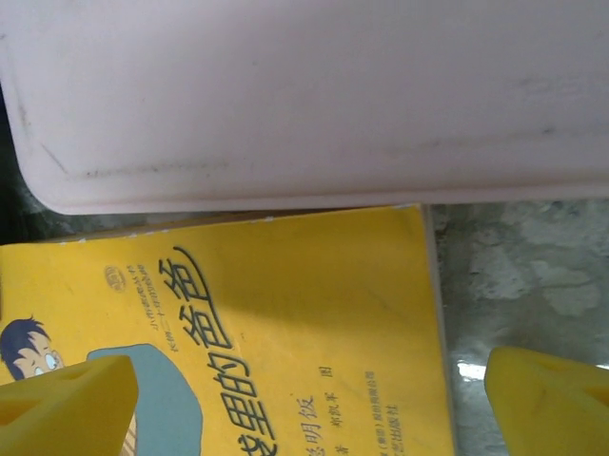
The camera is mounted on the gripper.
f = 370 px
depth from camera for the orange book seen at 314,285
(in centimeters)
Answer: approximately 9.5 cm
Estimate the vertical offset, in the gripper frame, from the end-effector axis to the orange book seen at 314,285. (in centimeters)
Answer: 1.8 cm up
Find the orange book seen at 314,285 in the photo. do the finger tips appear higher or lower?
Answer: lower
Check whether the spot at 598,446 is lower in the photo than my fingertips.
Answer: yes
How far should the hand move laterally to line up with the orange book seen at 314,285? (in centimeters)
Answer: 0.1 cm to the right
